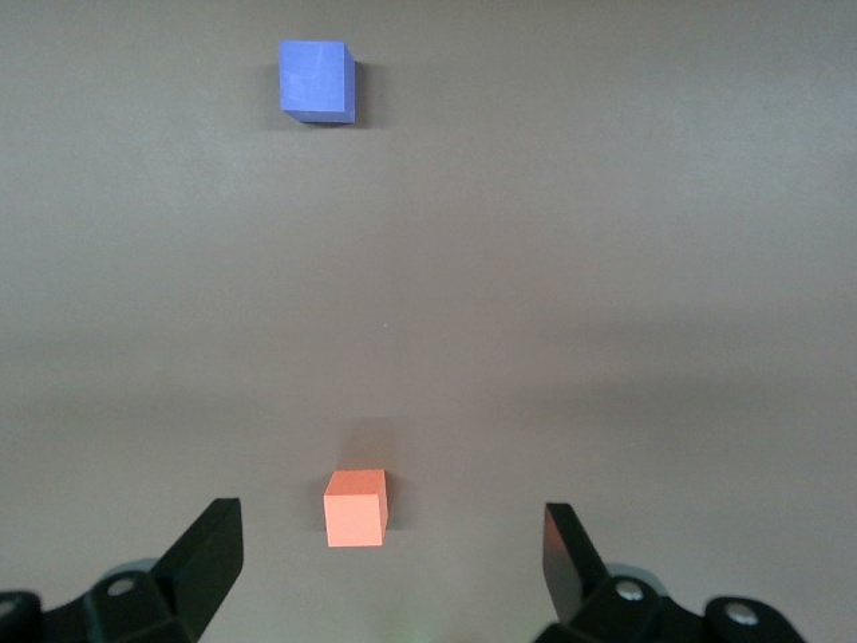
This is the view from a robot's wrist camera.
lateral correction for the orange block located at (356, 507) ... Left.
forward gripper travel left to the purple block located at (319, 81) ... 33.9 centimeters.
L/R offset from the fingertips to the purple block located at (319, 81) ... 8.9 centimeters to the left.
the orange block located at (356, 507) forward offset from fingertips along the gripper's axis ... 38.3 centimeters.
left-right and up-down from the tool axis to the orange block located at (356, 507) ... 6.8 centimeters to the left, 18.6 centimeters down.
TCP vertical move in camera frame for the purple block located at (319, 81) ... Up.
